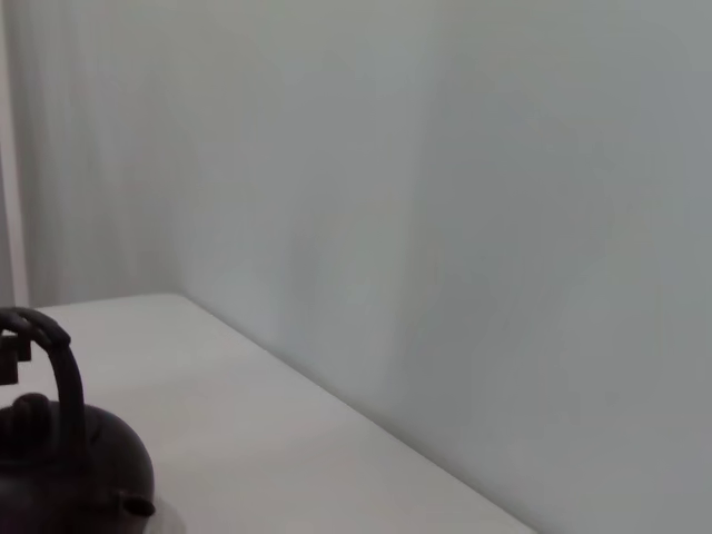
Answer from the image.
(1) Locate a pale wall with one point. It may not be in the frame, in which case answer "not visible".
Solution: (445, 223)
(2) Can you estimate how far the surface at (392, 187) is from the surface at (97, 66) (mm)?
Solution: 655mm
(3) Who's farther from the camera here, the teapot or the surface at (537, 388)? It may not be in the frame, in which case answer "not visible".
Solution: the surface at (537, 388)
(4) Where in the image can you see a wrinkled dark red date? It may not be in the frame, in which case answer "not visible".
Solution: not visible
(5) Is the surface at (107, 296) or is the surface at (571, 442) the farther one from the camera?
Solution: the surface at (107, 296)
